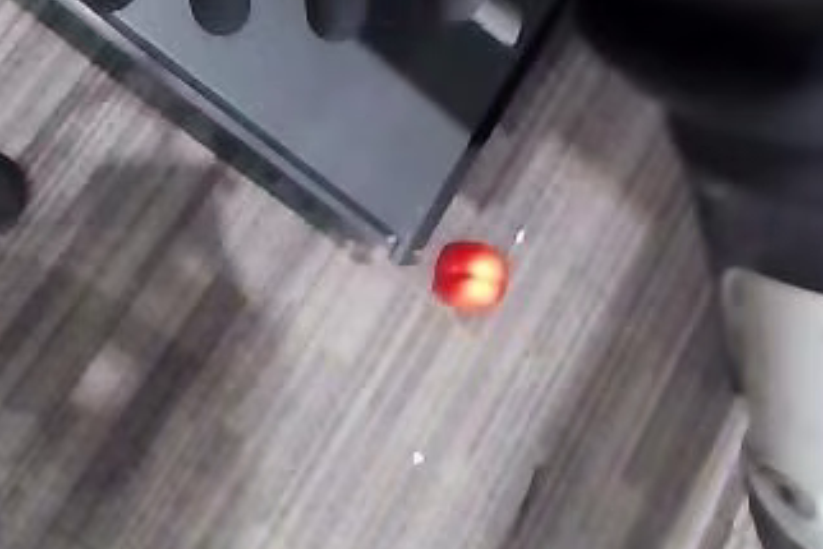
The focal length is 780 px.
[request] Is the width of the small red ball seen at (x=469, y=274) above 0.15 m? Reply YES or NO.
[reply] NO
[request] I want to know how far the small red ball seen at (x=469, y=274) is from the camera. Reply in plain English.
[reply] From where the picture was taken, the small red ball seen at (x=469, y=274) is about 0.628 m away.
